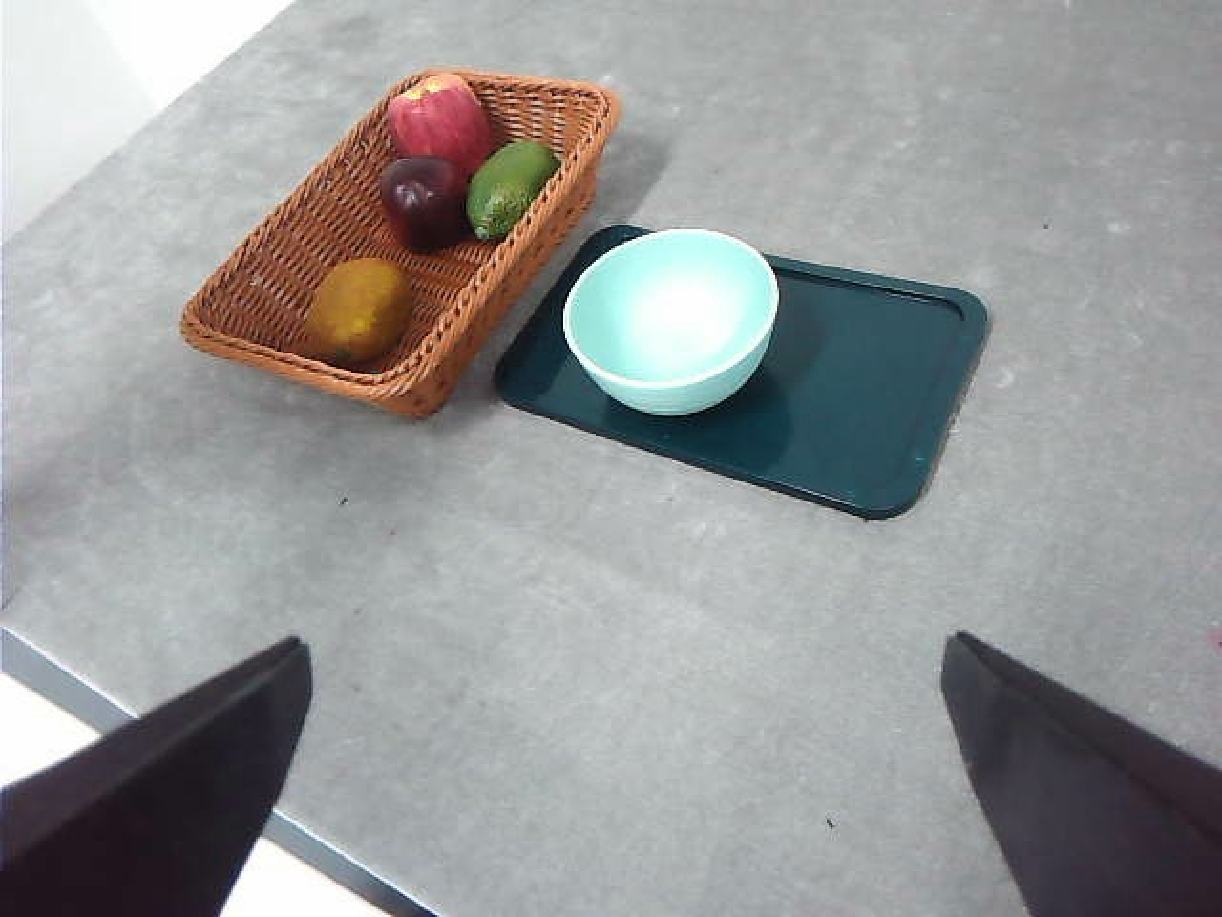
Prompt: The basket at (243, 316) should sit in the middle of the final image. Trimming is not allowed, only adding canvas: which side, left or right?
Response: Left

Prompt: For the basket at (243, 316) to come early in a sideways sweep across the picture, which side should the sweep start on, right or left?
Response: Left

